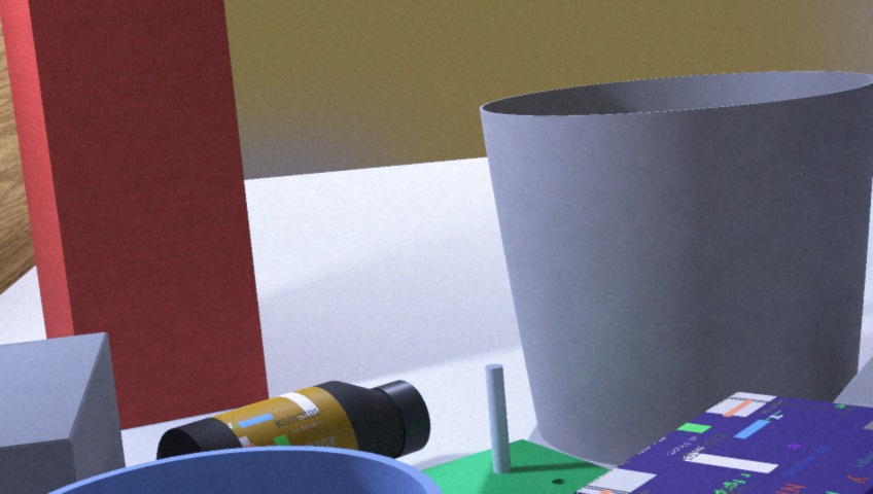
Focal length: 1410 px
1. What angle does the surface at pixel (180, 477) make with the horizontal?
Approximately 89 deg
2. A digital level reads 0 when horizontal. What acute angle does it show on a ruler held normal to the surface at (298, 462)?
Approximately 0 deg
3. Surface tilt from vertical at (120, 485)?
Approximately 0 deg
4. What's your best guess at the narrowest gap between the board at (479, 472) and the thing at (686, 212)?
Approximately 0.9 inches
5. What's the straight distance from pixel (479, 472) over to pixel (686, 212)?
Approximately 4.9 inches
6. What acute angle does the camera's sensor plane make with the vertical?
Approximately 10 deg
